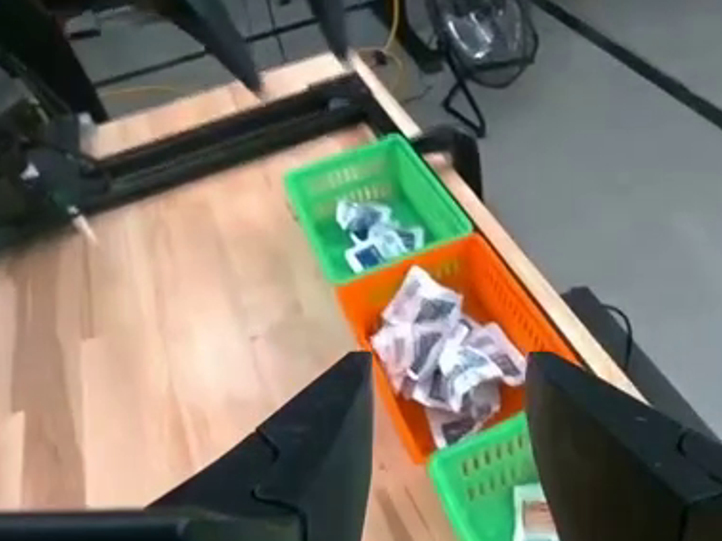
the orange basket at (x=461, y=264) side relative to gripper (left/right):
Right.
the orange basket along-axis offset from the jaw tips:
33.7 cm.
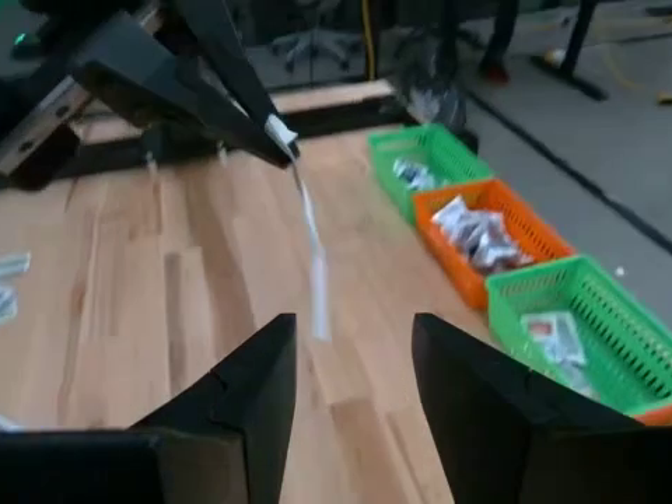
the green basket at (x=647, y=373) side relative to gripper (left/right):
Right.
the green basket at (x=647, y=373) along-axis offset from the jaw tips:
22.8 cm.
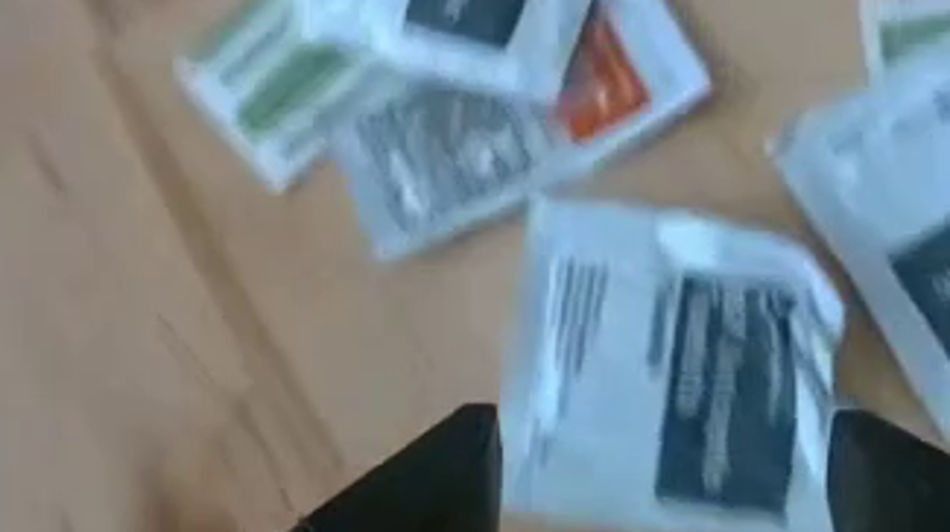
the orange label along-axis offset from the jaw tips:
6.3 cm.
